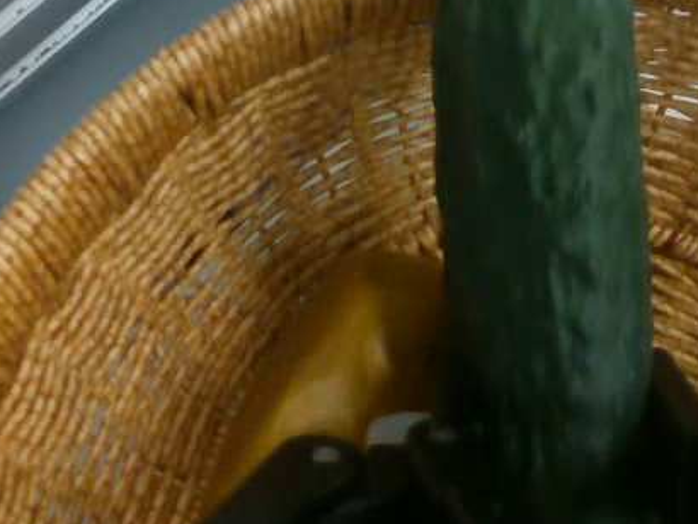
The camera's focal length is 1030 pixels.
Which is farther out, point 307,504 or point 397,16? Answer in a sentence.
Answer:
Of point 307,504 and point 397,16, the one with the larger depth is point 397,16.
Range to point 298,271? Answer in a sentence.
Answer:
Point 298,271 is at a depth of 27.1 centimeters.
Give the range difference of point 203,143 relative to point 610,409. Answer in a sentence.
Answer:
From the camera, point 203,143 is more distant than point 610,409 by 8.7 centimeters.
